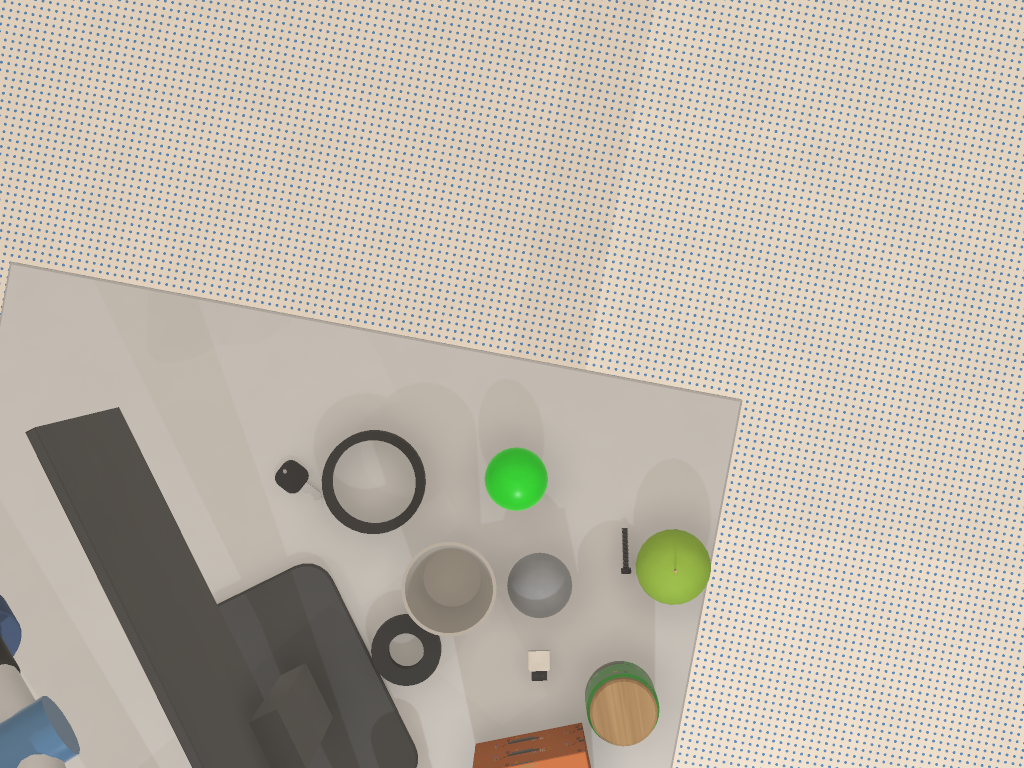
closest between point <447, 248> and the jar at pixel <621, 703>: the jar at pixel <621, 703>
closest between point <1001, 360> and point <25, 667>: point <25, 667>
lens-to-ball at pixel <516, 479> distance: 2.31 m
